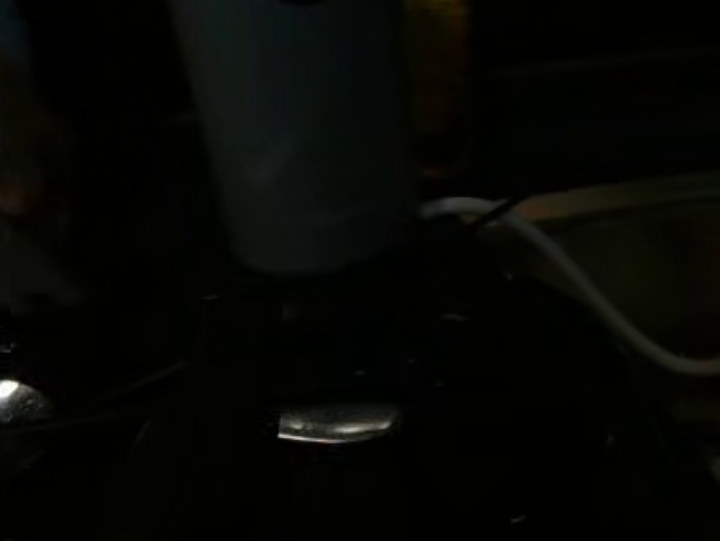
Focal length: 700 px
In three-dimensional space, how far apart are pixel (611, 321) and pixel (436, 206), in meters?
About 0.143 m apart.
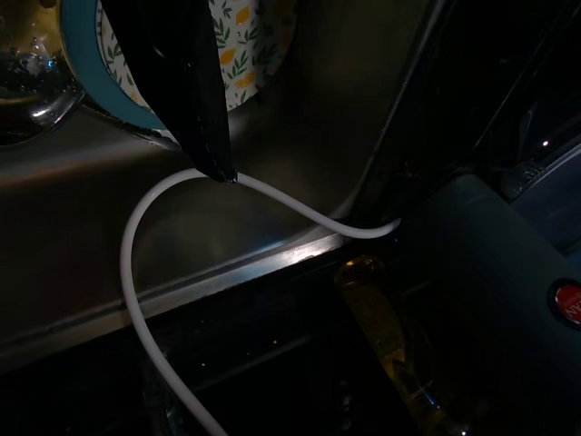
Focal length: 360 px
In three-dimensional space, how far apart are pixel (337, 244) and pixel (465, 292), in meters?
About 0.145 m apart.
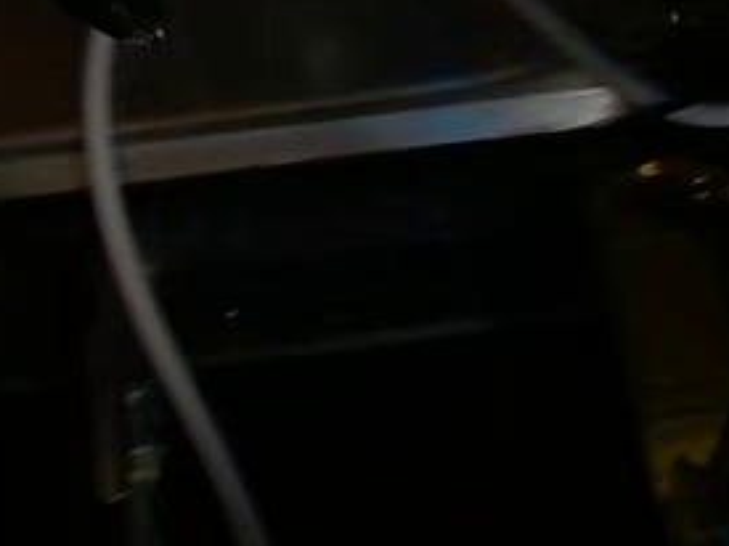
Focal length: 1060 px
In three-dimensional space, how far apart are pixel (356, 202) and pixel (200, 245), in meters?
About 0.081 m apart.
